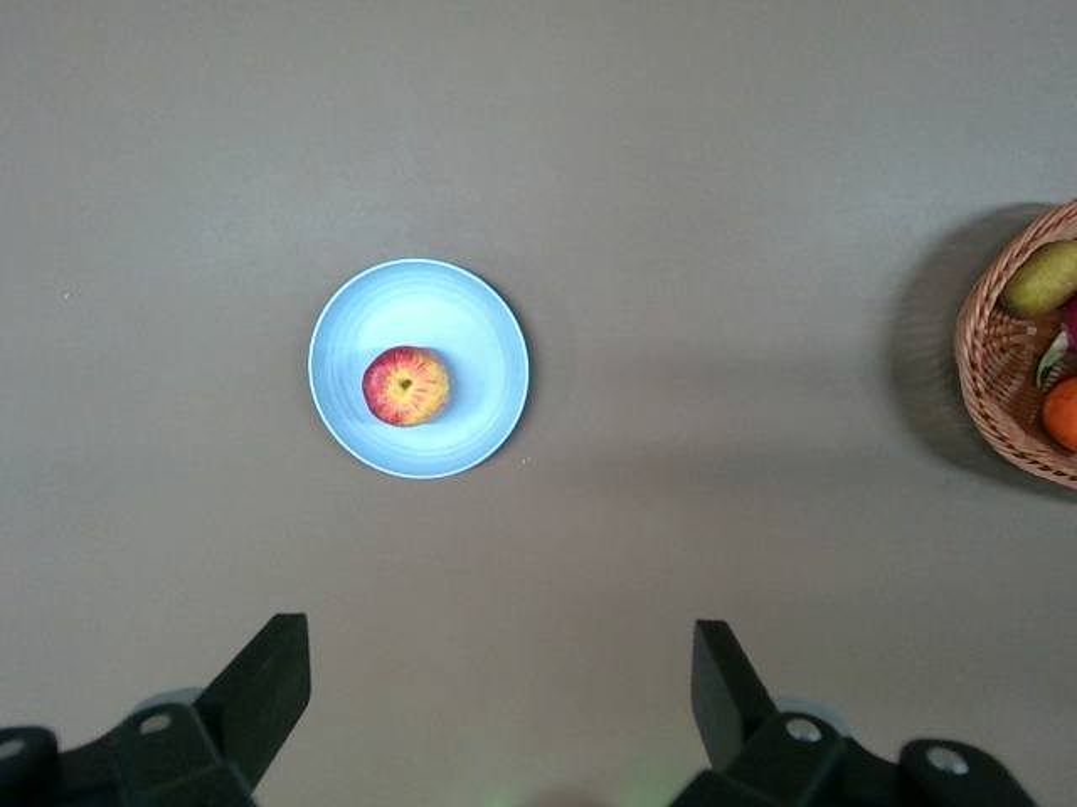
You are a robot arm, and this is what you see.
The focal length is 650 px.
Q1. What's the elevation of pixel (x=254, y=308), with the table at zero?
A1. ~0.0 inches.

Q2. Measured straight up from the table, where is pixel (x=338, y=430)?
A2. ~0.9 inches.

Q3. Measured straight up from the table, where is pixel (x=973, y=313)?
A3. ~2.5 inches.

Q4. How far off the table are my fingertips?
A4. ~17.9 inches.

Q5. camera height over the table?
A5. ~23.9 inches.

